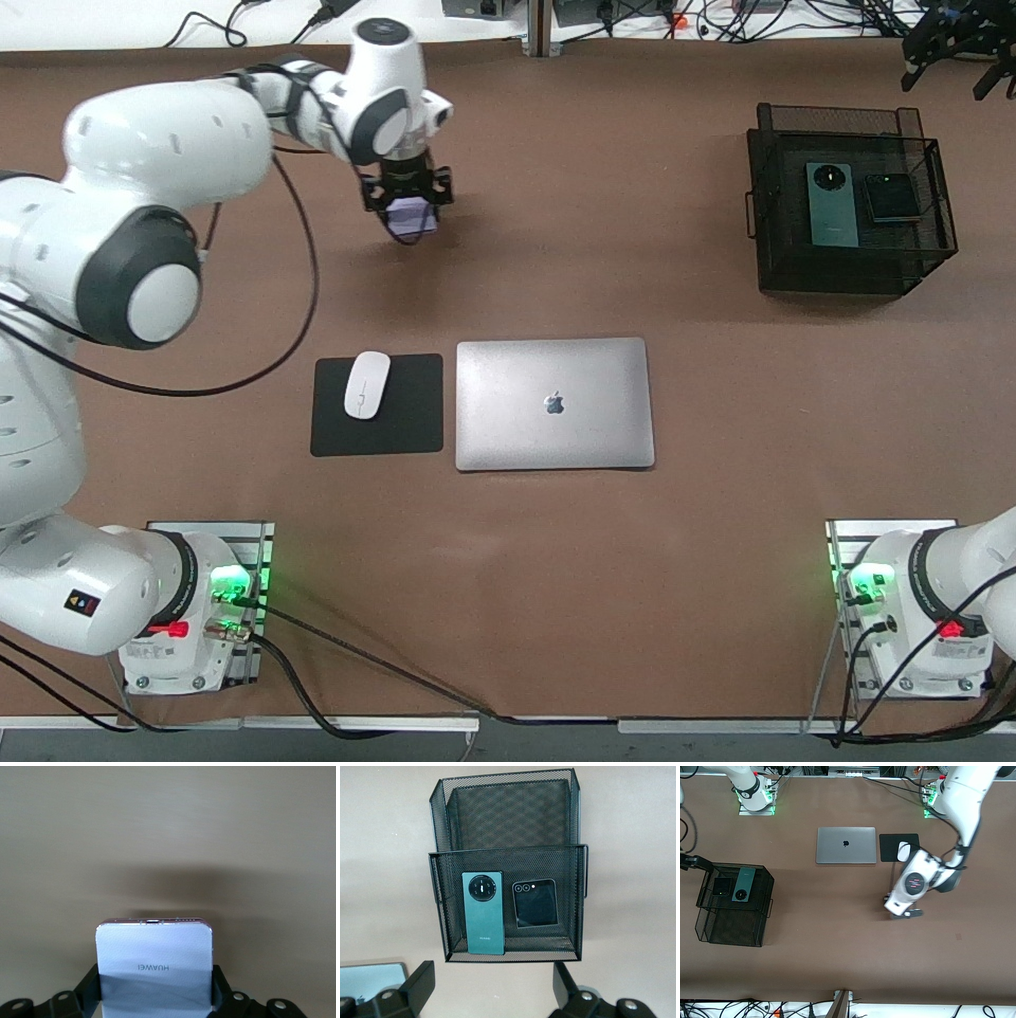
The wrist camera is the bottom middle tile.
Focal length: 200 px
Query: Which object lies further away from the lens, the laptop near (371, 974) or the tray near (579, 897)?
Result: laptop
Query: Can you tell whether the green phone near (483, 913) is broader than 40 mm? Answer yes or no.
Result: Yes
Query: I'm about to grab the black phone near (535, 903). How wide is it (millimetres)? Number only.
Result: 70
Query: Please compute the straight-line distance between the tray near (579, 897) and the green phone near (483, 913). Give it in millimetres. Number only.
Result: 167
